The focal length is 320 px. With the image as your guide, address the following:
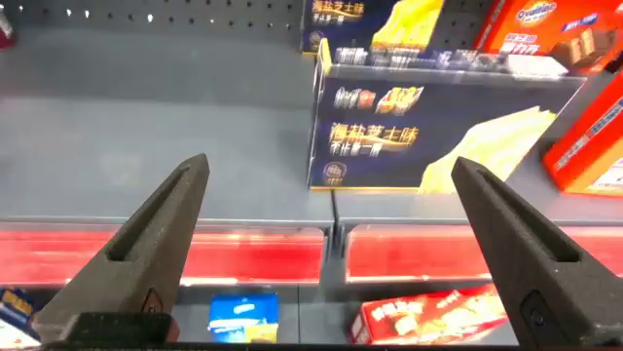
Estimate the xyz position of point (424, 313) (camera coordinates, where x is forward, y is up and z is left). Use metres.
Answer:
(0.501, -0.219, -0.184)

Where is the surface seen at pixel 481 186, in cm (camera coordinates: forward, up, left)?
(10.3, -0.4, -5.6)

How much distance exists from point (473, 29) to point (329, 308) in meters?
0.54

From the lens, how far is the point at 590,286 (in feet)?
0.23

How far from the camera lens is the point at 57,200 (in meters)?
0.23

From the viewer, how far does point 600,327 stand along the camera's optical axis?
61 millimetres

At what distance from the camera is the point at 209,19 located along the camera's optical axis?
44.4cm

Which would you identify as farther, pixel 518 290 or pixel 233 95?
pixel 233 95

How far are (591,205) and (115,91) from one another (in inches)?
18.23

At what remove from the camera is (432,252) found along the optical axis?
246mm

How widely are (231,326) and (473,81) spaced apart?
1.473 feet

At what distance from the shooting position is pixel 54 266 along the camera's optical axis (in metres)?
0.23

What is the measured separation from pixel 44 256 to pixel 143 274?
0.22 metres

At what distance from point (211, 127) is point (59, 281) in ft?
0.56

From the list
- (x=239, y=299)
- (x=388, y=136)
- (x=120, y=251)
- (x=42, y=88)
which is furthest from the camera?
(x=239, y=299)

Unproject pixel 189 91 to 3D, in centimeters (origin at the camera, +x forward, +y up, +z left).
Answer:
(34.1, 9.1, 12.9)

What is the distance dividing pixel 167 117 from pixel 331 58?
0.640 ft

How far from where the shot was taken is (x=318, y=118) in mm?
207

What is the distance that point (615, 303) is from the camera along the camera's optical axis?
65mm

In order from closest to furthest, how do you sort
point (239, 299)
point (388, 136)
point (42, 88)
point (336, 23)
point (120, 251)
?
point (120, 251) → point (388, 136) → point (42, 88) → point (336, 23) → point (239, 299)

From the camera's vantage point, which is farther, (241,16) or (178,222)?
(241,16)

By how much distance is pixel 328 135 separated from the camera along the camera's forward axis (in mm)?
218

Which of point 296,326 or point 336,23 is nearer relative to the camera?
point 336,23
